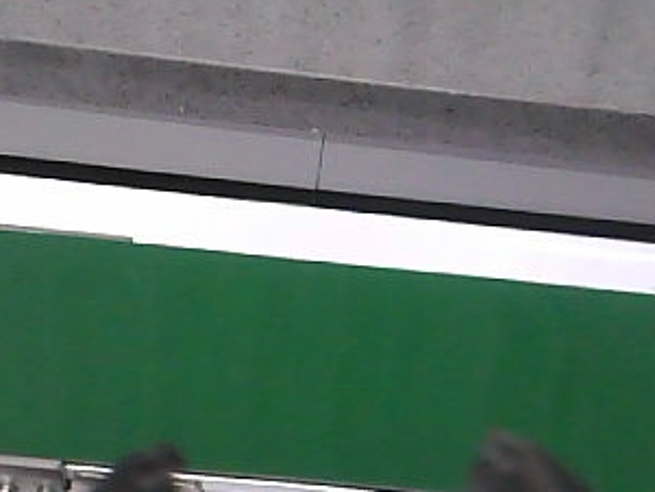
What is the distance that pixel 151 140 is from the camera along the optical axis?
26.91 inches

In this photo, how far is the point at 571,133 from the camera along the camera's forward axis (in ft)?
2.161

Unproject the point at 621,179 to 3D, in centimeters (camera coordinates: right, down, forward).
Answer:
(18.7, -4.2, 68.1)

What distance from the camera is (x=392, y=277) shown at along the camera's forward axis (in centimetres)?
52.5

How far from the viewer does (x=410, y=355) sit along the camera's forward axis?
0.476 metres

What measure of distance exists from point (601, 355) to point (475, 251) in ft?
0.640

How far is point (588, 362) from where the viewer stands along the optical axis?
48.5cm

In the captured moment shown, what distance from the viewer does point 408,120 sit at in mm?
660

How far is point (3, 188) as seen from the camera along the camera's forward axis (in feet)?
2.229

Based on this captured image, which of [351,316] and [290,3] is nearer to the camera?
[351,316]

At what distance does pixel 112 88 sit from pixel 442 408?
1.055 ft

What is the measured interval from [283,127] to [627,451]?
12.53 inches

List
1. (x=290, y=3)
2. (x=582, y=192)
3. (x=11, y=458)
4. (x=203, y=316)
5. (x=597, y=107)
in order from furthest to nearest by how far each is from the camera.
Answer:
(x=290, y=3)
(x=582, y=192)
(x=597, y=107)
(x=203, y=316)
(x=11, y=458)

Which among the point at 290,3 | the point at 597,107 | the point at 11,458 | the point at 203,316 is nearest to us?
the point at 11,458

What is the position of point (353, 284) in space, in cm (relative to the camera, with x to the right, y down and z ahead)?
(1.3, 1.9, 51.8)

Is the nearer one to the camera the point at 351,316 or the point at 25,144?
the point at 351,316

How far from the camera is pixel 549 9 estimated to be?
0.775m

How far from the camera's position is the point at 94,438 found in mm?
415

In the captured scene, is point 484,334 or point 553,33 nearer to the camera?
point 484,334

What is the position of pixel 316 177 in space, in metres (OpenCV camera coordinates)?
(-0.007, -0.045, 0.697)

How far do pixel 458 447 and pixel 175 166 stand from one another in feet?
1.099

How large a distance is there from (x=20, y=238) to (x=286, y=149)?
0.696 ft

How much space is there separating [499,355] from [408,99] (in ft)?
0.719
